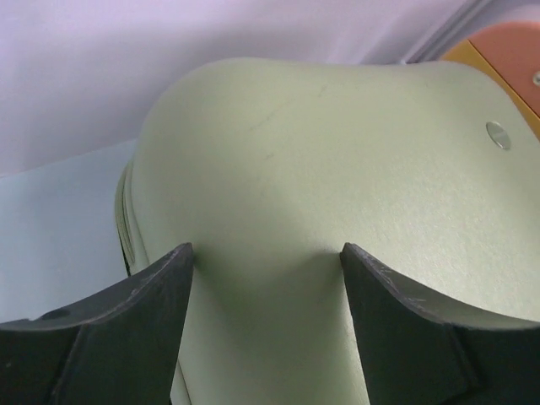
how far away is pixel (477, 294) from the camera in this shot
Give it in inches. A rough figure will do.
8
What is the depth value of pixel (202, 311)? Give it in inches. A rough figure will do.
6
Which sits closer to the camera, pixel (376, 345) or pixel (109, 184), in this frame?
pixel (376, 345)
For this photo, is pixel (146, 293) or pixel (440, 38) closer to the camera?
pixel (146, 293)
